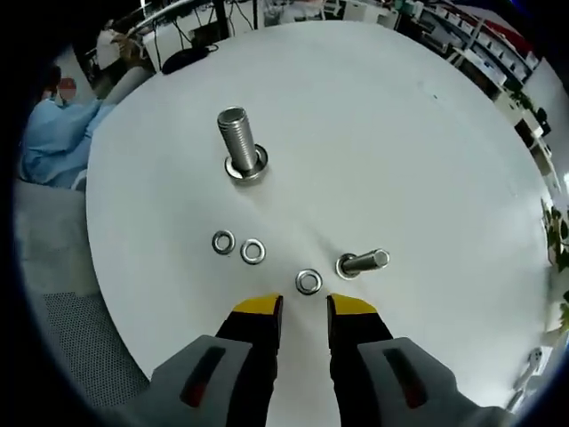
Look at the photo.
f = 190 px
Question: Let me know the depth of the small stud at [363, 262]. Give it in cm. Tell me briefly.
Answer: Close to 9cm.

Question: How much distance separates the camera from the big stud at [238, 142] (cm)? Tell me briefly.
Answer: Depth: 11cm.

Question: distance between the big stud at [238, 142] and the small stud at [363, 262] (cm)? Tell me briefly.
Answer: approx 10cm

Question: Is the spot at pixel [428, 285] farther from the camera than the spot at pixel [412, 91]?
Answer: No

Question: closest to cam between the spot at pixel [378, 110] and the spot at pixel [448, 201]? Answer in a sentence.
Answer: The spot at pixel [448, 201] sits closer.

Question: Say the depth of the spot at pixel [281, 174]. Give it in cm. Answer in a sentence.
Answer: I'd estimate 16cm.

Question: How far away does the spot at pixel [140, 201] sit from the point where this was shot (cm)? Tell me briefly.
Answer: Looks like 14cm.

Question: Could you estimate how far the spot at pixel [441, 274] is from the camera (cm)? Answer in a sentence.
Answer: I'd say 13cm.

